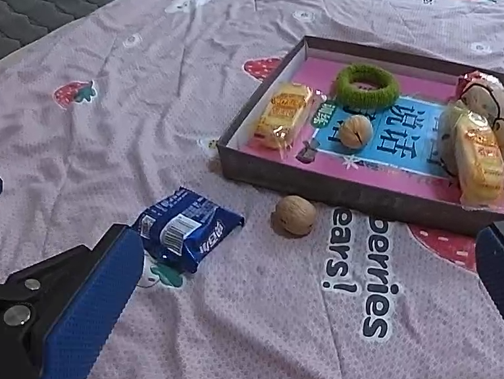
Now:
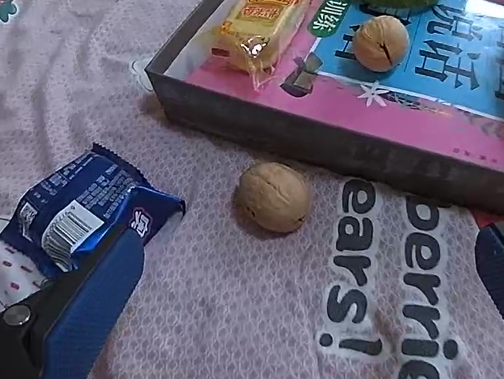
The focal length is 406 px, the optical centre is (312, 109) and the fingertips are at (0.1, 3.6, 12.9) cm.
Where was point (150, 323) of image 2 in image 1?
[228, 280]
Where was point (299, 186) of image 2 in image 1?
[311, 208]
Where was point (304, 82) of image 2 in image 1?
[309, 155]
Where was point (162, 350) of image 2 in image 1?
[235, 292]
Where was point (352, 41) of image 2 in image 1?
[338, 131]
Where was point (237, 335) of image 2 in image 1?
[278, 282]
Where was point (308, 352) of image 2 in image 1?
[316, 290]
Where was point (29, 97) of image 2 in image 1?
[125, 157]
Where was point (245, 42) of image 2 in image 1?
[275, 130]
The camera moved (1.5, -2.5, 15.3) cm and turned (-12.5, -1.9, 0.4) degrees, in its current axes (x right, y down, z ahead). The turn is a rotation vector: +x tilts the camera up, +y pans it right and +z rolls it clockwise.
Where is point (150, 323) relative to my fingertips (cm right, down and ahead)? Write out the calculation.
Match in image 1: (228, 280)
Lens distortion: too large to triangulate
Estimated depth ~ 13.8 cm
Right of the camera ~ -6.5 cm
Down from the camera ~ 8.7 cm
Offset = (right, down, depth) - fingertips = (-6.5, 8.7, 13.8) - (0.1, 3.6, 12.9) = (-6.6, 5.1, 0.9) cm
Between the fingers? no
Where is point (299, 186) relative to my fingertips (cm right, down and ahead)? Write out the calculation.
Match in image 1: (311, 208)
Lens distortion: small
Corrected for the turn = (311, 208) rotated by (12.5, 1.9, -0.4) degrees = (325, 118)
Parallax in y = 118 - 186 = -68 px
Pixels from centre = 118 - 109 = 9 px
Depth = (focal length * move down - pixels from centre * move ahead) / parallax = (406 * (-2.5) - 9 * 15.3) / (-68) = (-1015 - 137.7) / (-68) = -1152.7 / (-68) = 17.0 cm
Right of the camera = (x - centre x) * depth / focal length = (299 - 312) * 17.0 / 406 = -0.5 cm
Down from the camera = (y - centre y) * depth / focal length = (186 - 109) * 17.0 / 406 = 3.2 cm
Offset = (right, down, depth) - fingertips = (-0.5, 3.2, 17.0) - (0.1, 3.6, 12.9) = (-0.6, -0.4, 4.1) cm
Between the fingers? no
